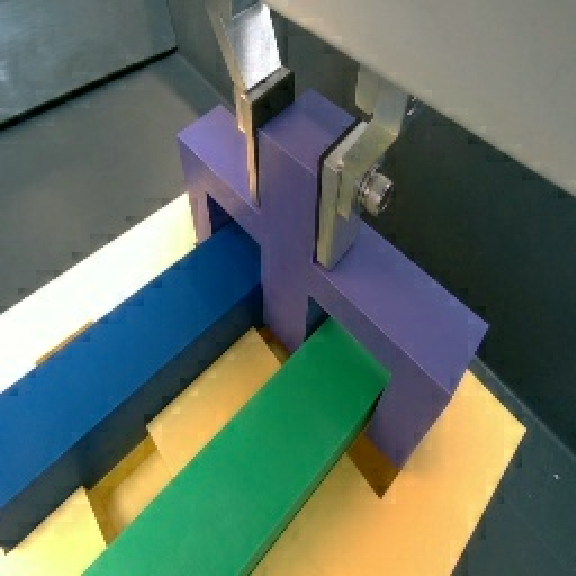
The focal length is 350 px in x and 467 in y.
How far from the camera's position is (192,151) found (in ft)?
0.57

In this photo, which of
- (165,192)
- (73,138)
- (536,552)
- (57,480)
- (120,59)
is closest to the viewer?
(57,480)

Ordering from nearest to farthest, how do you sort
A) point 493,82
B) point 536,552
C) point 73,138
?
point 493,82
point 536,552
point 73,138

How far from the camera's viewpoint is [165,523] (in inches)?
5.25

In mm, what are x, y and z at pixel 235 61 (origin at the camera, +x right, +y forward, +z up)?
(-16, 117, 57)

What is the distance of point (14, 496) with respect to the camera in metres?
0.14

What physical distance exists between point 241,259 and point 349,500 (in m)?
0.11

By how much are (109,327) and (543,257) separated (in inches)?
10.06

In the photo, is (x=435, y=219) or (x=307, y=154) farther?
(x=435, y=219)

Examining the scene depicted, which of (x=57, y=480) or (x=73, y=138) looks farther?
(x=73, y=138)

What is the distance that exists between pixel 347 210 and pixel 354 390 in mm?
74

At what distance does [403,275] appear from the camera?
138 millimetres

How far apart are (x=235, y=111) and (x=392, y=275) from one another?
30.8cm

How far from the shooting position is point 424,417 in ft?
0.44

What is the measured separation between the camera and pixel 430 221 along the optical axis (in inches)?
10.57

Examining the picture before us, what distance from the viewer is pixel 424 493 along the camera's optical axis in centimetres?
16.9

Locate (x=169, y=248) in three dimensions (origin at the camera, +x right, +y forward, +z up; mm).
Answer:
(-73, 230, 19)

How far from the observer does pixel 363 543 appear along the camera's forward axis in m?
0.16

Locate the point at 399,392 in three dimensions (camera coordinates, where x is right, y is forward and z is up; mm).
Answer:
(47, 138, -31)

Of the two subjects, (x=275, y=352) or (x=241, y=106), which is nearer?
(x=241, y=106)

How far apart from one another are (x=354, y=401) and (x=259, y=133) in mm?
97

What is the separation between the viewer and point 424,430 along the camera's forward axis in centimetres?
13.8

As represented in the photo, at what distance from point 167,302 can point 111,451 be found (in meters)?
0.06
